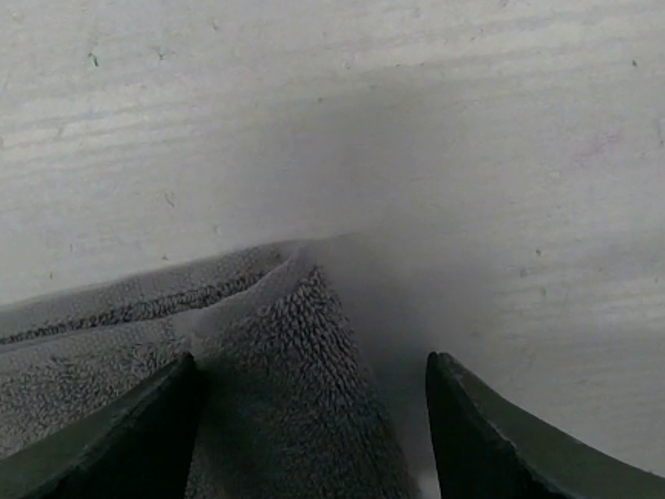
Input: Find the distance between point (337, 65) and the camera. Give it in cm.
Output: 14 centimeters.
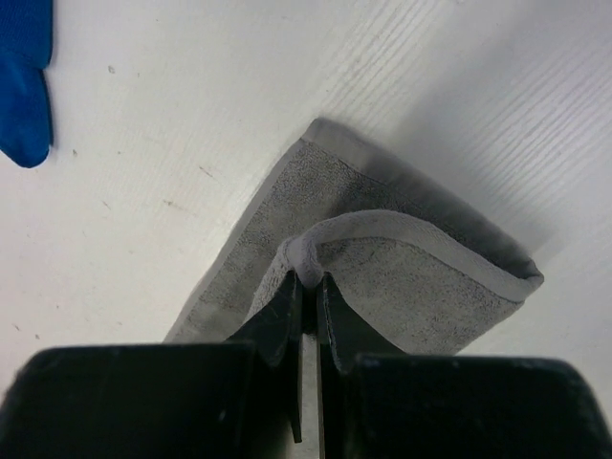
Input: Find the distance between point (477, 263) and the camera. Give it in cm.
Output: 21 centimeters.
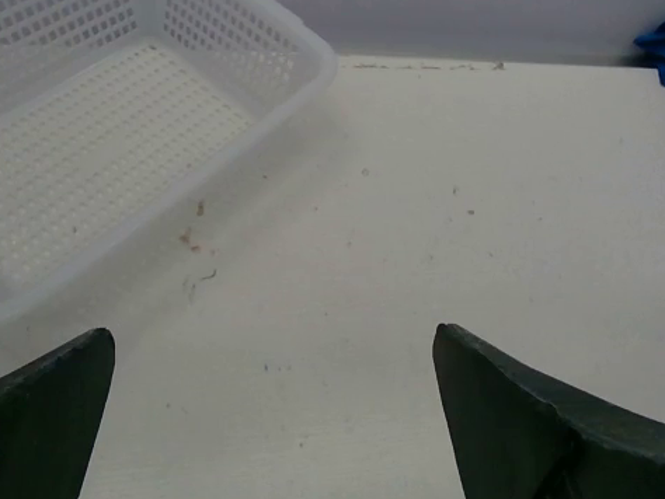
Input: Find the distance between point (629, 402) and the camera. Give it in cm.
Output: 46 centimeters.
